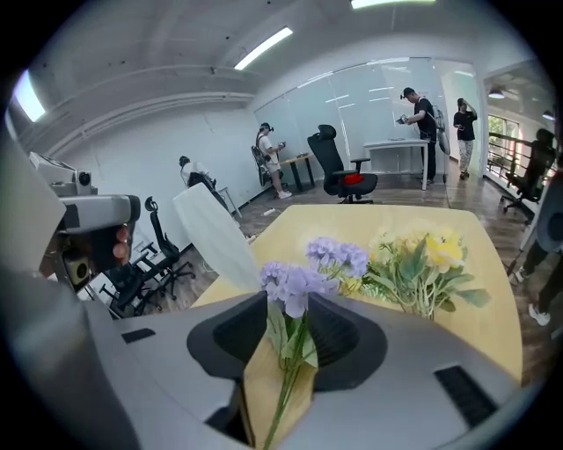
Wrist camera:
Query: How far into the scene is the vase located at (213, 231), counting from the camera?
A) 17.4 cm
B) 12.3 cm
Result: A)
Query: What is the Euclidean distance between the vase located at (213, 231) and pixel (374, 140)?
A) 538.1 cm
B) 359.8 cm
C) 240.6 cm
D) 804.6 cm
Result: B)
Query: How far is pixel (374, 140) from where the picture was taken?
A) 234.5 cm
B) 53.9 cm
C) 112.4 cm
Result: A)
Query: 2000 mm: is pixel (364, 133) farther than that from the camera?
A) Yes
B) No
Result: A)
